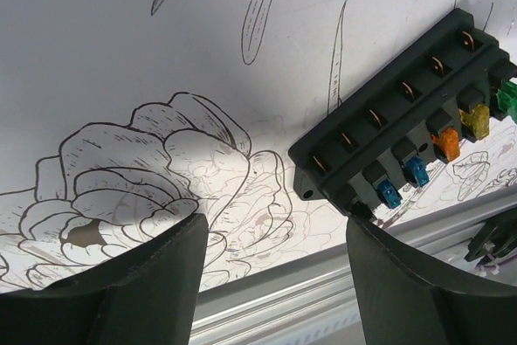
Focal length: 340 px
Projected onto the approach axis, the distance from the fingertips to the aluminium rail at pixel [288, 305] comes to 13 millimeters.
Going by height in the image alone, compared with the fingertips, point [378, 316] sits lower.
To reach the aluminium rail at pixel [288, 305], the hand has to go right.
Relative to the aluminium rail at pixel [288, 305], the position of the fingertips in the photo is higher.
